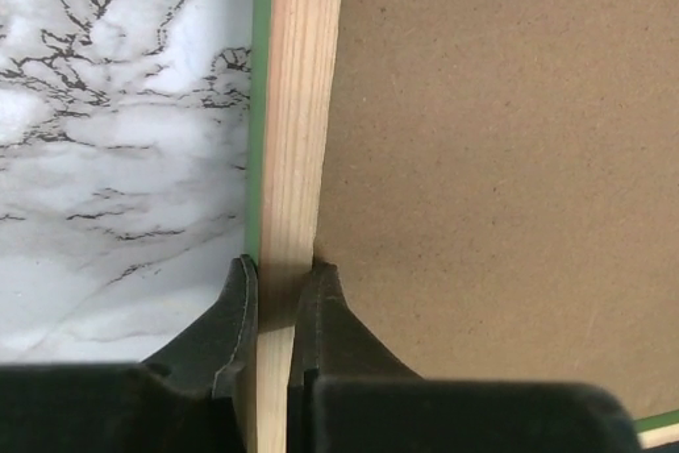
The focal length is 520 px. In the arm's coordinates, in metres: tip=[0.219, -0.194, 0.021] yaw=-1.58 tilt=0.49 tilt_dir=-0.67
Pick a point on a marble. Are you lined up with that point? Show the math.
Marble: at (71, 26)
Spot straight below the gripper: (292, 276)
Gap right in the image ≈ -0.046 m
Gap up in the image ≈ 0.070 m
Image right, in the arm's axes = (cos(yaw), sin(yaw)) = (cos(-1.58), sin(-1.58)) = (-0.009, -1.000)
Image up, in the arm's axes = (-sin(yaw), cos(yaw)) = (1.000, -0.009)
Move = gap right × image right + gap up × image up = -0.046 × (-0.009, -1.000) + 0.070 × (1.000, -0.009) = (0.070, 0.045) m
Goal = tip + move = (0.219, -0.194) + (0.070, 0.045) = (0.289, -0.149) m
Length of the move = √(0.070² + 0.045²) = 0.083 m
Lined up (within 0.02 m)? 0.083 ≥ 0.02, so no
